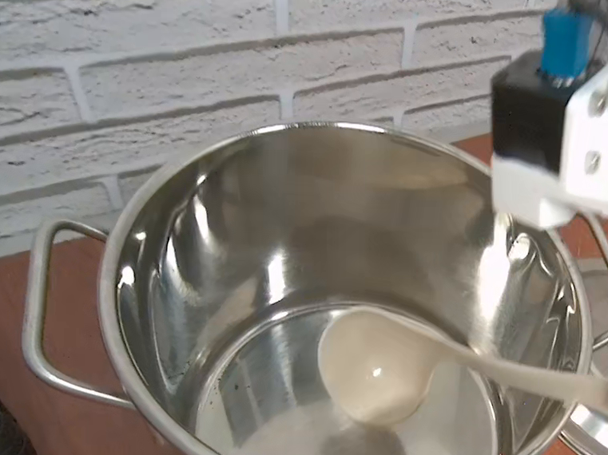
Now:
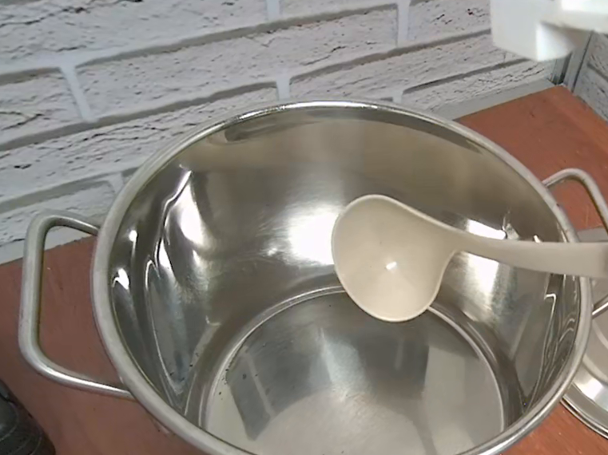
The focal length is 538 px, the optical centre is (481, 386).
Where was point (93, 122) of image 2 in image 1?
[92, 123]
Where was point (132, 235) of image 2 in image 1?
[139, 243]
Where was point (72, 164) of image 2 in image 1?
[67, 163]
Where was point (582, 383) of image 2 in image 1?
[573, 412]
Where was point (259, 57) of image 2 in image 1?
[264, 70]
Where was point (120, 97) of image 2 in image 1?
[122, 100]
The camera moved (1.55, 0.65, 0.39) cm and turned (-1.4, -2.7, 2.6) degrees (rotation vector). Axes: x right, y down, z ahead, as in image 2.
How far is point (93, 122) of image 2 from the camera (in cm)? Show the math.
In image 1: (92, 123)
Lens distortion: small, but non-square pixels can throw off triangulation
Estimated depth ≈ 44.0 cm
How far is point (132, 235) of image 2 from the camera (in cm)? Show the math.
In image 1: (139, 243)
Lens distortion: small, but non-square pixels can throw off triangulation
Estimated depth ≈ 28.8 cm
